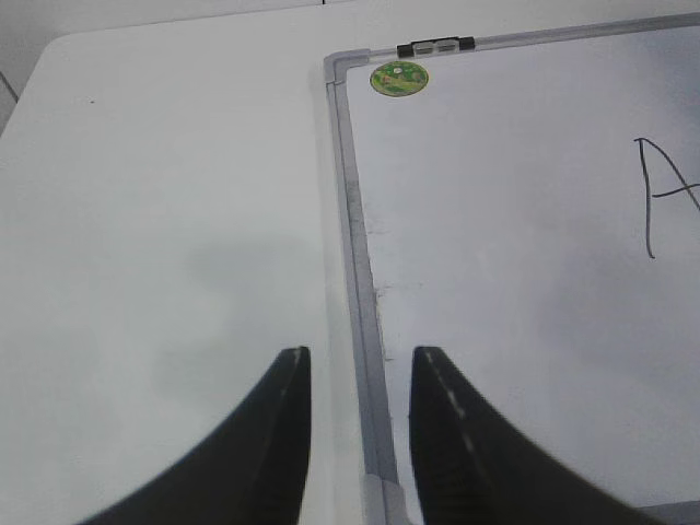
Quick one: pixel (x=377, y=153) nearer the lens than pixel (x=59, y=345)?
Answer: No.
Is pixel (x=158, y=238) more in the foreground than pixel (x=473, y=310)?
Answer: No.
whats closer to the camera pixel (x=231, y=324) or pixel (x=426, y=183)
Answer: Pixel (x=231, y=324).
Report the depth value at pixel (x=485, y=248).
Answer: Approx. 0.383m.
